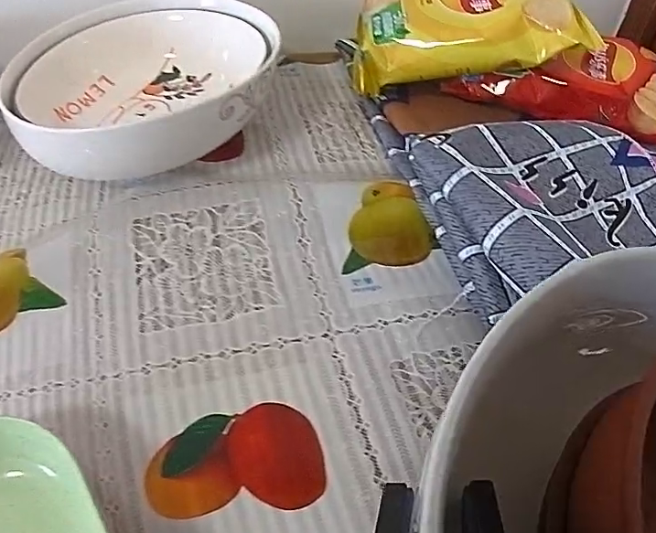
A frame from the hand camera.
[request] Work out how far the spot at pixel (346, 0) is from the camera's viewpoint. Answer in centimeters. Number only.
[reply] 48.4
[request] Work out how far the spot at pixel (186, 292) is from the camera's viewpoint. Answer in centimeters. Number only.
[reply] 30.3
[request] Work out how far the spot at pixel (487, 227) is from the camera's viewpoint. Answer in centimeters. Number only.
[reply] 28.9
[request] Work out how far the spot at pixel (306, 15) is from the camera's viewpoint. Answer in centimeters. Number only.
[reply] 48.6
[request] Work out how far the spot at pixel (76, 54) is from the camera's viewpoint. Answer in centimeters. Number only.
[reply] 38.9
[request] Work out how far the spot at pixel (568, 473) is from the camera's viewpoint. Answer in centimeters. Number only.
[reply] 9.4
